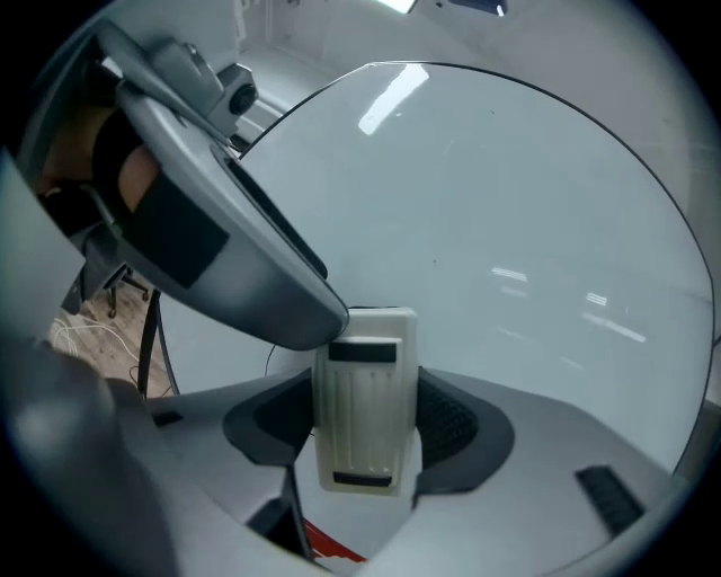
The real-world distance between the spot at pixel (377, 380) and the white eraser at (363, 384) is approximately 0.8 centimeters.
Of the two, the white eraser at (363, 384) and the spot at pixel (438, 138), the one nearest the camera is the white eraser at (363, 384).
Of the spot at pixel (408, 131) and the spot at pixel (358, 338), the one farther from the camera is the spot at pixel (408, 131).
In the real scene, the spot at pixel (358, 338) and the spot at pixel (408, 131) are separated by 26.1 centimeters, point to point.
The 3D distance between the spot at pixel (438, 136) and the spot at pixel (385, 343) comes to 25.0 centimeters.
